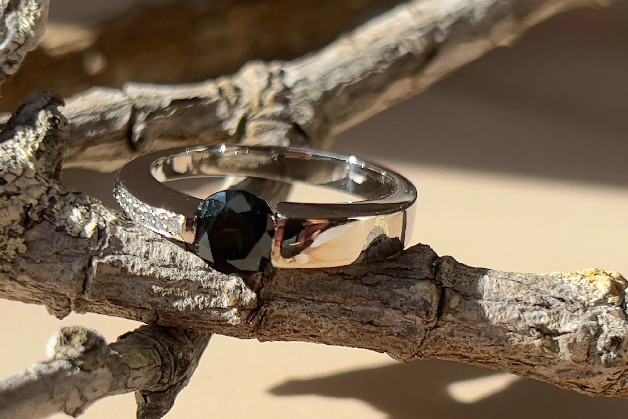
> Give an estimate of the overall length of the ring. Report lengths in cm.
2.0
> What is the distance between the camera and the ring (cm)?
9.3
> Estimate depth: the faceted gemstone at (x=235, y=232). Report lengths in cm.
9.2
